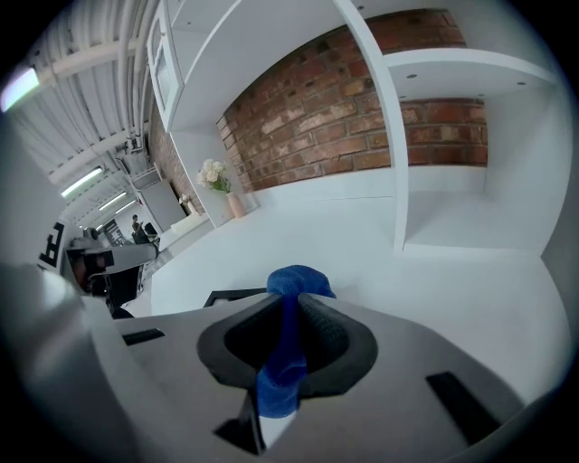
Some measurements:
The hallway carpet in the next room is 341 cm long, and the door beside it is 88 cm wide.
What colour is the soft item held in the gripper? It is deep blue.
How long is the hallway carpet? The hallway carpet is 341 cm long.
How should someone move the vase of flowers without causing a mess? Hold the vase steady around its body and keep it upright so it doesn't tip over.
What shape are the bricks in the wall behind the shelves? The bricks are rectangular.
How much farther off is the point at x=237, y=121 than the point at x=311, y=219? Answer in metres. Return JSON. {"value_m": 0.192}
